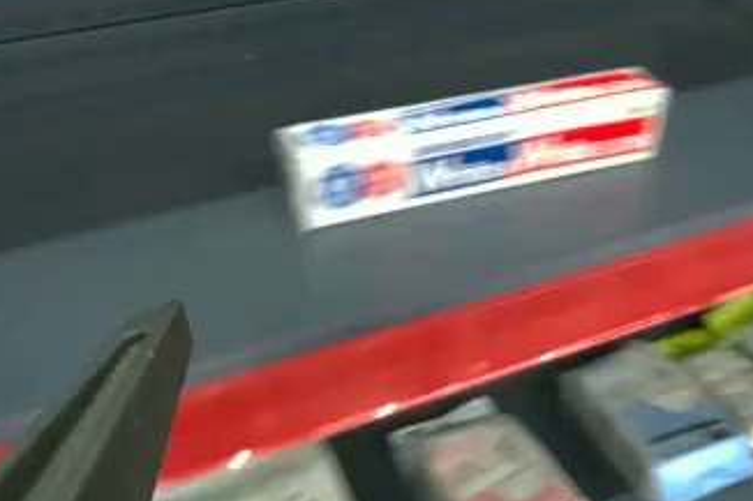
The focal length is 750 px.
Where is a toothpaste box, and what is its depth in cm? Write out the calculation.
Position in the image: (391, 160)
Edge pixels: (287, 180), (666, 104)
Apparent size = √((666 − 287)² + (180 − 104)²) = 387 px
Physical size ≈ 20.7 cm
Depth = focal length × physical size / apparent size = 750 × 20.7 / 387 = 40.1 cm
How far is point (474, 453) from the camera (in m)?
0.737
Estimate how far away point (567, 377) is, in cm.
83.5
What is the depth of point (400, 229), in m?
0.377
